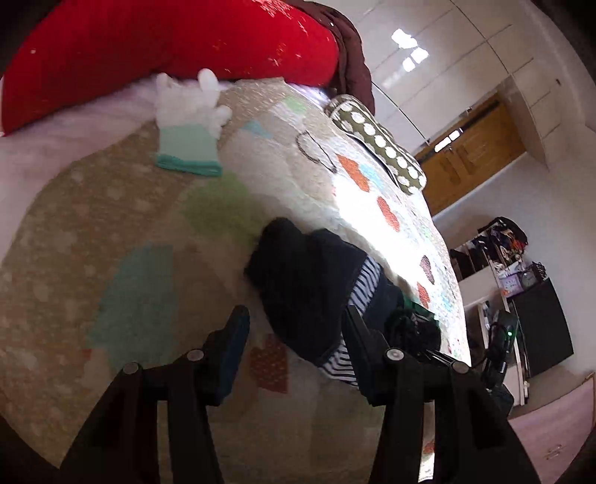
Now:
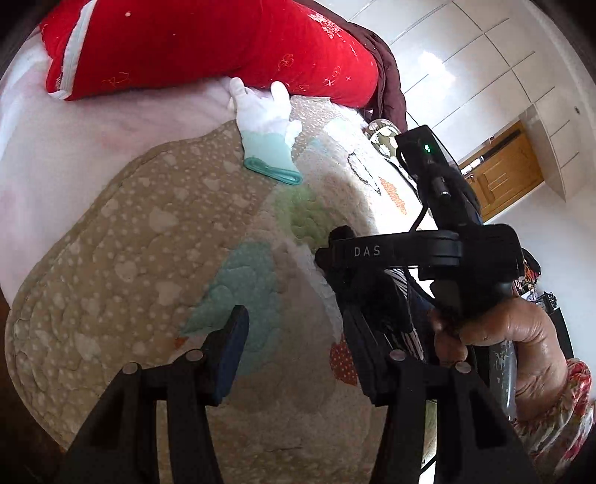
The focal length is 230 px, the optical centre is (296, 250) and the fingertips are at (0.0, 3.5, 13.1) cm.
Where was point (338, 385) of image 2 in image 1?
[260, 393]
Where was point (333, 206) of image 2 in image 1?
[266, 192]
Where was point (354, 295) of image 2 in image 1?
[283, 291]
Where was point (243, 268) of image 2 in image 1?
[136, 278]
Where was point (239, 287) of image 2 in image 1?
[132, 298]
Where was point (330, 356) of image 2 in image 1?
[250, 363]
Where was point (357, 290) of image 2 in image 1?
[289, 285]
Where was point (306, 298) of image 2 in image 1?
[215, 303]
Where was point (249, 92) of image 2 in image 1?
[172, 86]
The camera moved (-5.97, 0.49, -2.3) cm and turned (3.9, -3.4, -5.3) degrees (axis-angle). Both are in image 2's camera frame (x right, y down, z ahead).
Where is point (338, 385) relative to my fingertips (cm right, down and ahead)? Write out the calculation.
Same point in image 1: (260, 393)
Lens distortion: too large to triangulate
Estimated depth ≈ 15.7 cm
Right of the camera ≈ 3.3 cm
Down from the camera ≈ 10.6 cm
Offset = (right, down, depth) − fingertips = (3.3, 10.6, 15.7) − (0.0, 3.5, 13.1) = (3.3, 7.1, 2.6) cm
Is that point where the fingertips would close? no
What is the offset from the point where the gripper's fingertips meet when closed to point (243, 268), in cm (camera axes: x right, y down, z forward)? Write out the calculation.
Same point in image 1: (136, 278)
Lens distortion: too large to triangulate
Estimated depth ≈ 14.6 cm
Right of the camera = (x − centre x) × depth / focal length = (243 − 296) × 14.6 / 230 = -3.4 cm
Down from the camera = (y − centre y) × depth / focal length = (268 − 250) × 14.6 / 230 = 1.1 cm
Offset = (right, down, depth) − fingertips = (-3.4, 1.1, 14.6) − (0.0, 3.5, 13.1) = (-3.4, -2.4, 1.5) cm
Is that point where the fingertips would close? no
